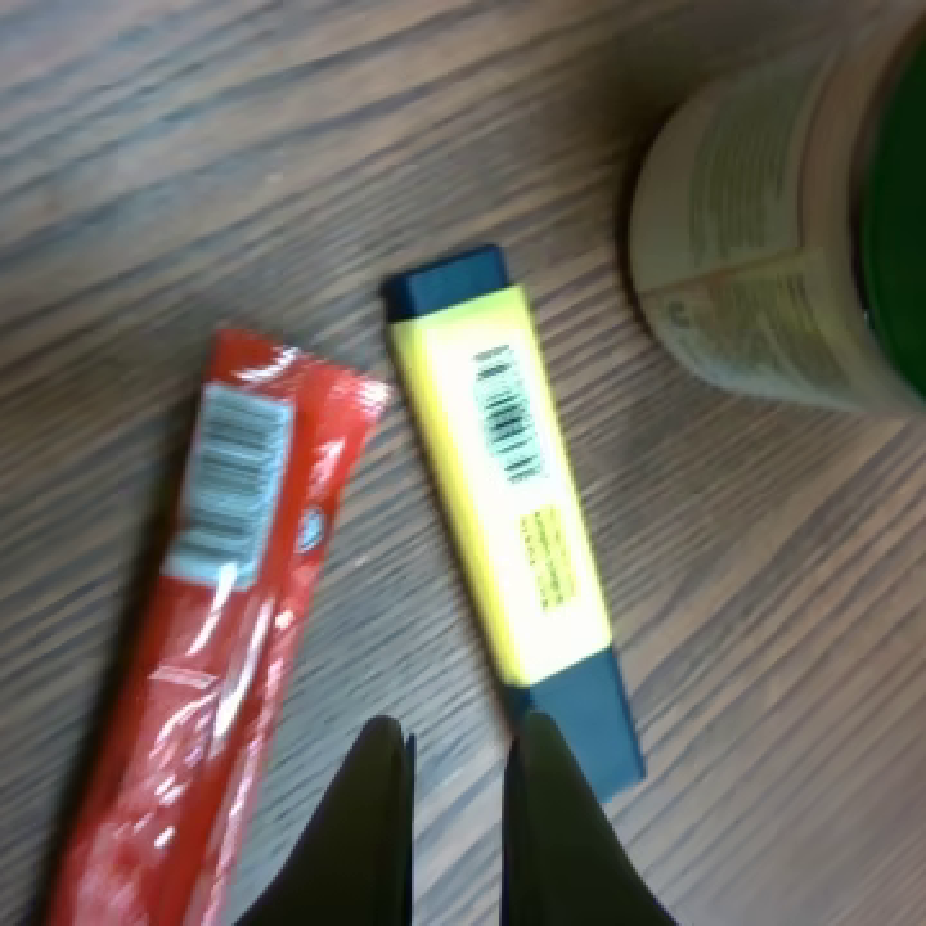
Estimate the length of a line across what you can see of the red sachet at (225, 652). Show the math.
Actual size: about 2.7 cm
Opposite edges: (143, 626), (288, 673)
Apparent size = sqrt((288 - 143)^2 + (673 - 626)^2) = 152 px
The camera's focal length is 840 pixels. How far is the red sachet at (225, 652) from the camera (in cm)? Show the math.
Depth = focal length * actual size / apparent size = 840 * 2.7 / 152 = 14.9 cm
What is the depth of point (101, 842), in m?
0.147
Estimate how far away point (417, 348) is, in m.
0.150
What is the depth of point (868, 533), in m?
0.212
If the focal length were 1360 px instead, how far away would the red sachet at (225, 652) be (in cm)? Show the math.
Depth = focal length * actual size / apparent size = 1360 * 2.7 / 152 = 24.2 cm
